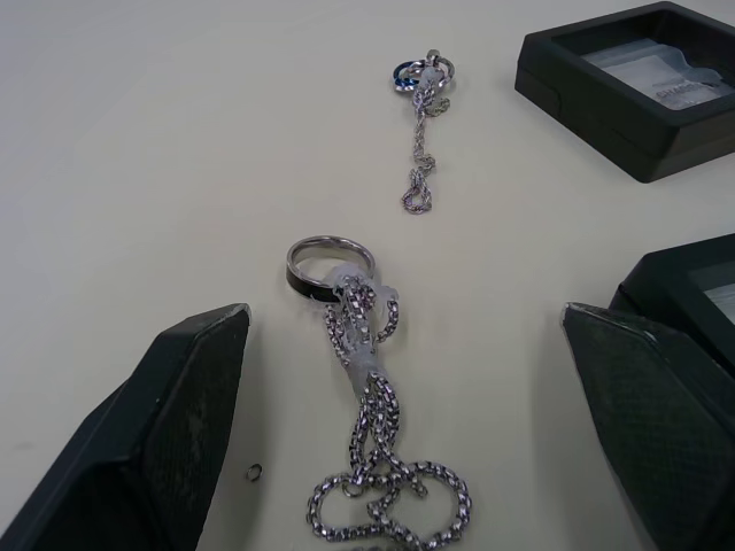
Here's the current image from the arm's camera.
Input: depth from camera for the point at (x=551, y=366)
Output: 9.4 cm
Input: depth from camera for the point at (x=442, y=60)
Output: 17.4 cm
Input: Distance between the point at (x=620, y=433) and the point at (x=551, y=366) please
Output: 1.9 cm
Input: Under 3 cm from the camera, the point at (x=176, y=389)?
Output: No
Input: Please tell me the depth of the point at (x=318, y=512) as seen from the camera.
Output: 8.0 cm
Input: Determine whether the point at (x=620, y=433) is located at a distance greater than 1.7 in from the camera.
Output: Yes
